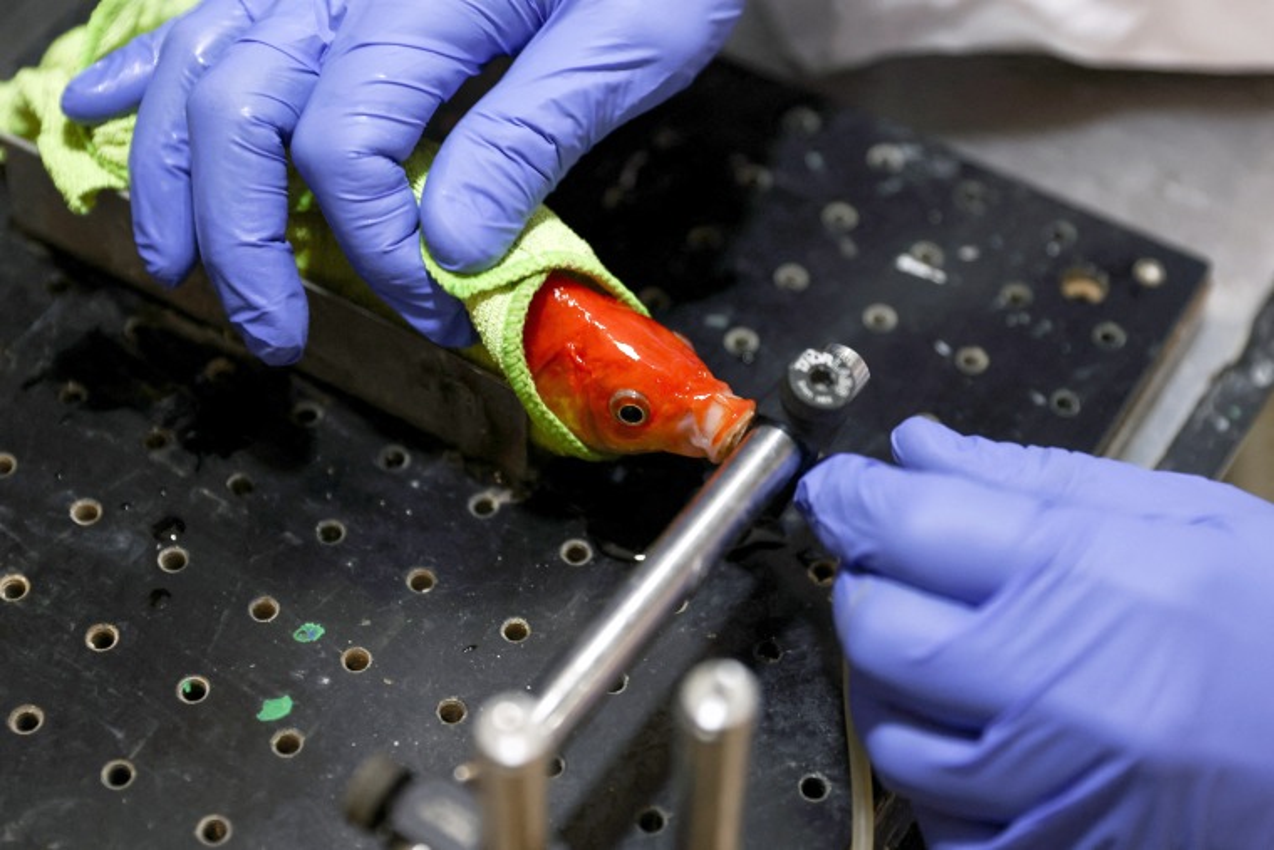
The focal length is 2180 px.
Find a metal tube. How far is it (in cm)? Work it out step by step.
Position in the image: (668, 575)
Endpoints: (540, 726), (785, 431)
Size in pixels = sqrt((785 - 540)**2 + (726 - 431)**2) = 383 px
Actual size ~ 7.9 cm
Depth = focal length * actual size / size in pixels = 2180 * 7.9 / 383 = 45.0 cm
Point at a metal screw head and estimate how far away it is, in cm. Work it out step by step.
Position in the image: (827, 378)
Endpoints: (788, 389), (865, 366)
Size in pixels = sqrt((865 - 788)**2 + (389 - 366)**2) = 80 px
Actual size ~ 1.7 cm
Depth = focal length * actual size / size in pixels = 2180 * 1.7 / 80 = 46.3 cm
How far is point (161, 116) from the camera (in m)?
0.519
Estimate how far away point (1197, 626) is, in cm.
45.3
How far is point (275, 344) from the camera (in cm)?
51.2
